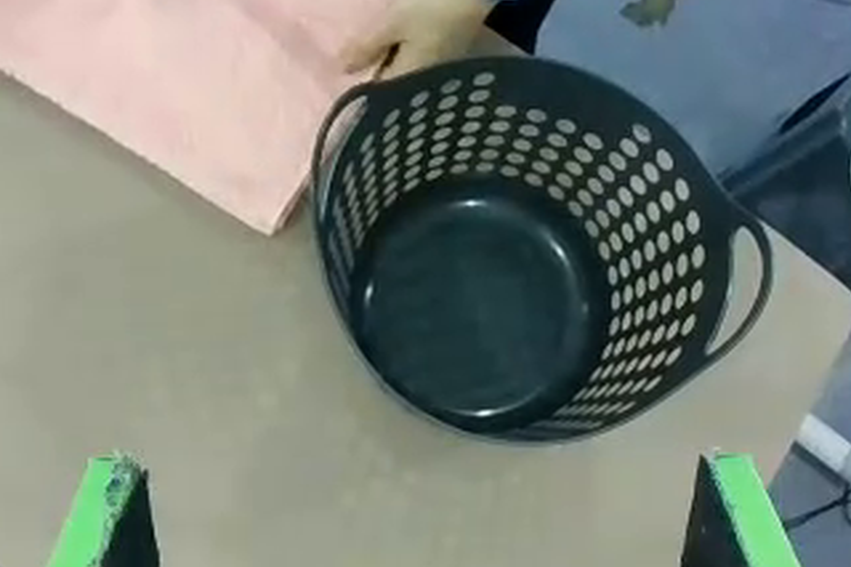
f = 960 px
Estimate the basket's real width, not how big it looks in the image.
Options: 1.1 inches | 2.3 inches | 10.1 inches | 4.8 inches
Answer:
10.1 inches
Depth estimate for the towel, please.
Options: 30.0 inches | 19.2 inches
Answer:
30.0 inches
